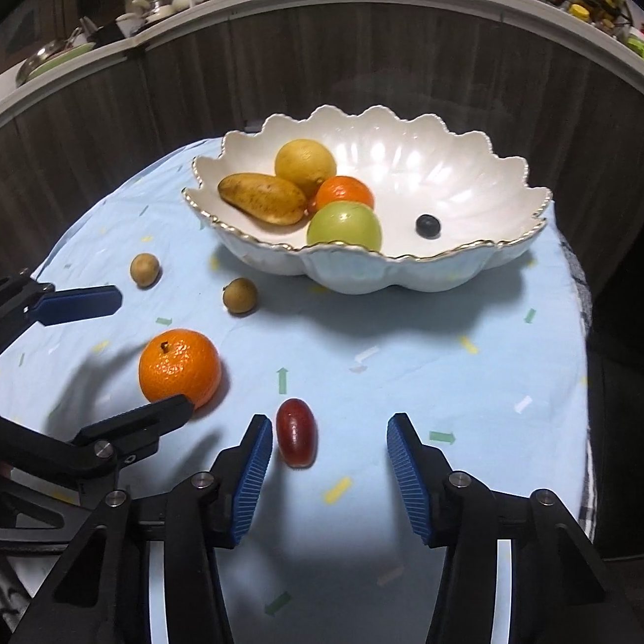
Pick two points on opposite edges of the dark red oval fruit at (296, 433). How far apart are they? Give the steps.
True size ~ 3.3 cm
Opposite edges: (292, 398), (300, 467)
Apparent size = sqrt((300 - 292)**2 + (467 - 398)**2) = 69 px
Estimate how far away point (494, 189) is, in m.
0.220
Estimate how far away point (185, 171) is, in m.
0.335
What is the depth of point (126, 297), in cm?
21.0
